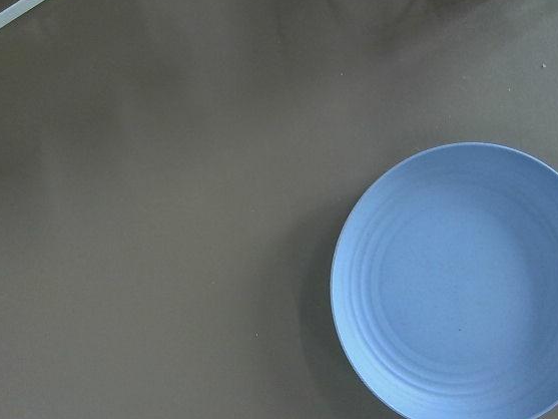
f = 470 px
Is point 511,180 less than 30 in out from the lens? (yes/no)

Yes

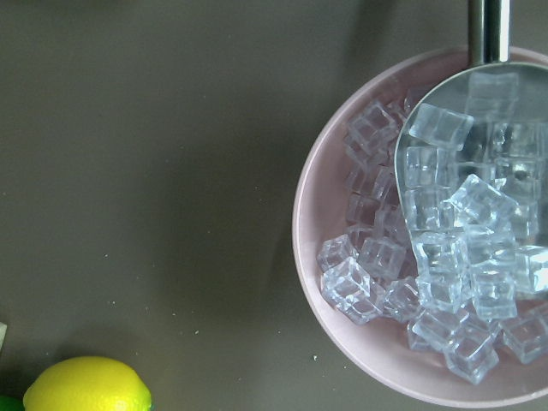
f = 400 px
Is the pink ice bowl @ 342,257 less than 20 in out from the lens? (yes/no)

Yes

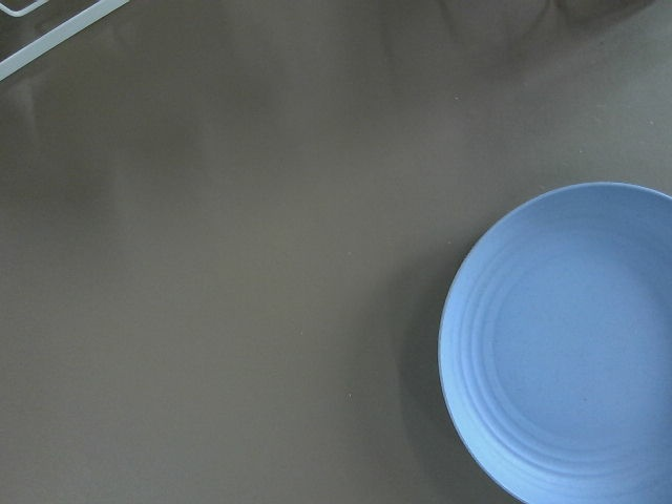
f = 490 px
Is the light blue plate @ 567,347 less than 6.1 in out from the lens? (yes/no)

No

